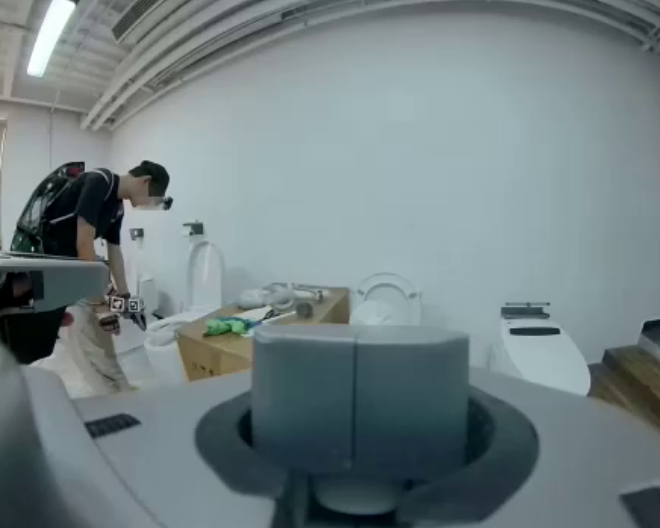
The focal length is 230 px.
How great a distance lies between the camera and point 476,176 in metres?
1.056

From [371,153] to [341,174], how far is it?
0.746 ft

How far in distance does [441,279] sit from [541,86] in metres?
1.379

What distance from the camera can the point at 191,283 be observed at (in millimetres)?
1697

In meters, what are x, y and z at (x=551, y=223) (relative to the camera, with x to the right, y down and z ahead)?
(1.264, -0.217, 0.931)

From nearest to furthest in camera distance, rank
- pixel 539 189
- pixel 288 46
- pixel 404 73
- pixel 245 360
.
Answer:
pixel 245 360 → pixel 539 189 → pixel 404 73 → pixel 288 46

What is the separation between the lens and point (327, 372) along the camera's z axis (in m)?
0.066

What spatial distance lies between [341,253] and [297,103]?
1076 mm

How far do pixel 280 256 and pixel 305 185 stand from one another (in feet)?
1.694

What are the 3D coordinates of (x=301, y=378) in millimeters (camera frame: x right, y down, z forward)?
(-9, 35, 67)

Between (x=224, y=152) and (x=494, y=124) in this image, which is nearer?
(x=494, y=124)

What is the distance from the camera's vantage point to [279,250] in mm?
1612

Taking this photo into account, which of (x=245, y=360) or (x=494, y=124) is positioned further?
(x=494, y=124)

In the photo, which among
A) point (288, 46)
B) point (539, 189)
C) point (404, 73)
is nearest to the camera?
point (539, 189)

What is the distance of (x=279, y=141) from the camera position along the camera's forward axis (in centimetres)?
147.2

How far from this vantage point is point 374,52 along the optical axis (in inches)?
43.80

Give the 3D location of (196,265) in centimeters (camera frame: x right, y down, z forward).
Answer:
(-103.1, 2.3, 169.4)

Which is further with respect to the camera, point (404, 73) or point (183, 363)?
point (404, 73)

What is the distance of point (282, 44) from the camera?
1330 mm

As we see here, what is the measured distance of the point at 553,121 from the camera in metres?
0.798

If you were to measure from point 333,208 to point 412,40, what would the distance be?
1236 mm

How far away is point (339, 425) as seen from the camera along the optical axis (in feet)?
0.216

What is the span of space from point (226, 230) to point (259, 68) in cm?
130.2
